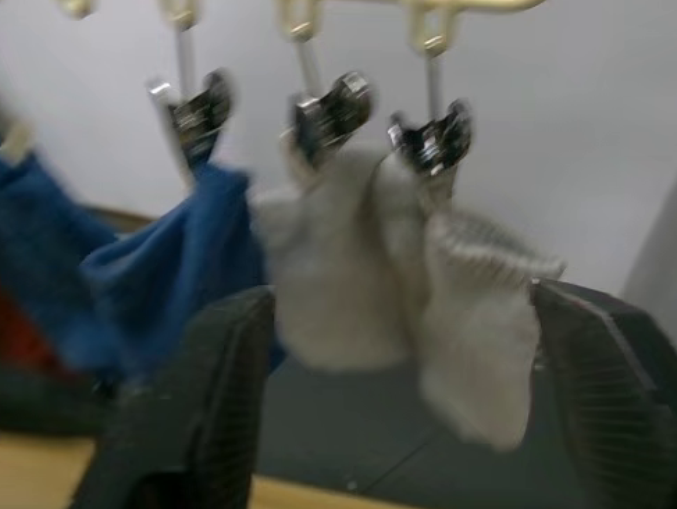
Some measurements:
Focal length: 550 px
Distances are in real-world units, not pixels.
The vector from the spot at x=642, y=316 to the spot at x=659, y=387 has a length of 15 mm.
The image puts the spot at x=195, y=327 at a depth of 83 mm.
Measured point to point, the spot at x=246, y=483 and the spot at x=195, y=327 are 24 mm apart.
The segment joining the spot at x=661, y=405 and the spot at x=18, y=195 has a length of 259 mm.
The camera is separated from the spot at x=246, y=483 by 81 mm.
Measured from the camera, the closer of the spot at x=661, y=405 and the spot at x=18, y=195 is the spot at x=661, y=405.
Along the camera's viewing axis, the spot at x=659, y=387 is 65 mm out.
